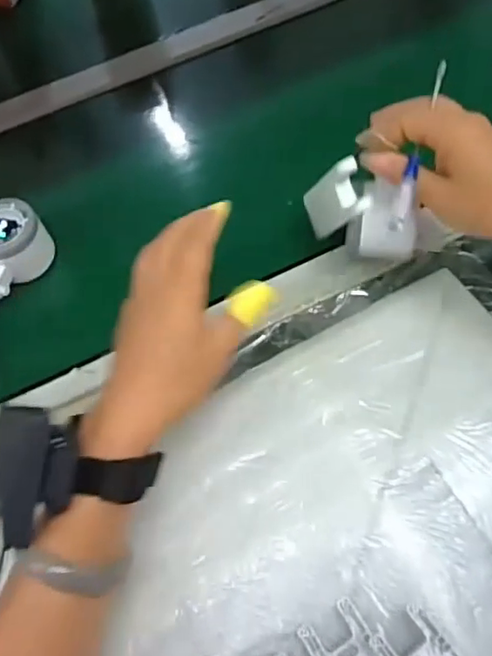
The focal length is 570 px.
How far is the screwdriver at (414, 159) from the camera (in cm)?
40.2
